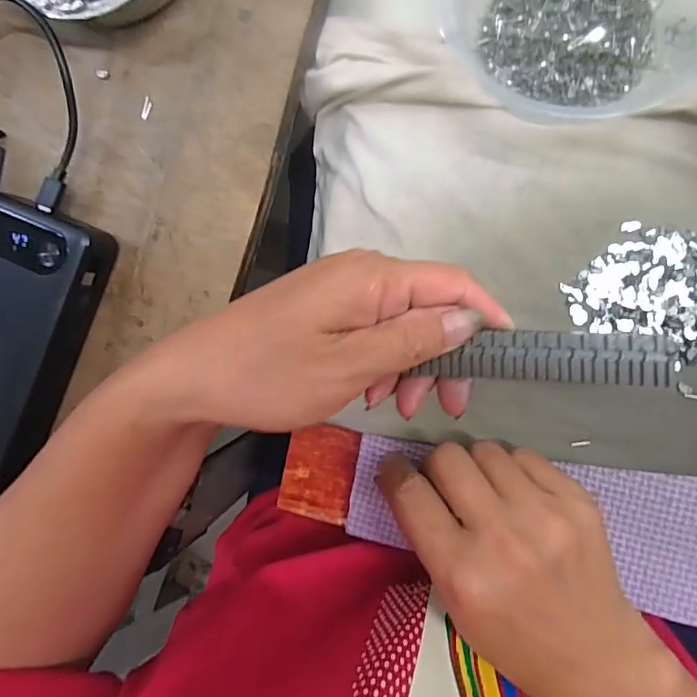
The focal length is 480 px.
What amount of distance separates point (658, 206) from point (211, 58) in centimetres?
24.2

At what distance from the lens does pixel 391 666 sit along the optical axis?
0.210m

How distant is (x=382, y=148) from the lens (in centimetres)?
25.1

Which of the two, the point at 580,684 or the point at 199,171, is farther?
the point at 199,171

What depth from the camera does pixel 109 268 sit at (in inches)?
10.23

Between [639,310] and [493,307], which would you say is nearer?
[493,307]

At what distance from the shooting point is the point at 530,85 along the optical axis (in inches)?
8.95

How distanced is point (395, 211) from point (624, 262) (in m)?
0.119

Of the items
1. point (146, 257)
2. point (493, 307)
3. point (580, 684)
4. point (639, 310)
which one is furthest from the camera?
point (146, 257)

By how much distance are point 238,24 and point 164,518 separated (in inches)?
9.58

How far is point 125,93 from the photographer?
0.252m

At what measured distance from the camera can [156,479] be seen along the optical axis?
8.10 inches

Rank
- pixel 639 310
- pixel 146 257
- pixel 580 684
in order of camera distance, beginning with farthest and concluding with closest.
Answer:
pixel 146 257
pixel 639 310
pixel 580 684

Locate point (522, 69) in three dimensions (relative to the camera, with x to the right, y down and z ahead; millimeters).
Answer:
(91, -147, 226)

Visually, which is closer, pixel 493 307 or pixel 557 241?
pixel 493 307

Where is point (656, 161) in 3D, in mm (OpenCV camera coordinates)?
(155, -94, 218)

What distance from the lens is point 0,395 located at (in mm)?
254

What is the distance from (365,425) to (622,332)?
0.139m

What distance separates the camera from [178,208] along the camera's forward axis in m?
0.252

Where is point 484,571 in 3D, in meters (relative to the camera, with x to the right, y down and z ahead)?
(0.051, 0.079, 0.190)

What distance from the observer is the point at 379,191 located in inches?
9.99

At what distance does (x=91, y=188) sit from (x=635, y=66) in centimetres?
29.4

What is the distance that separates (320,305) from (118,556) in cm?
13.8
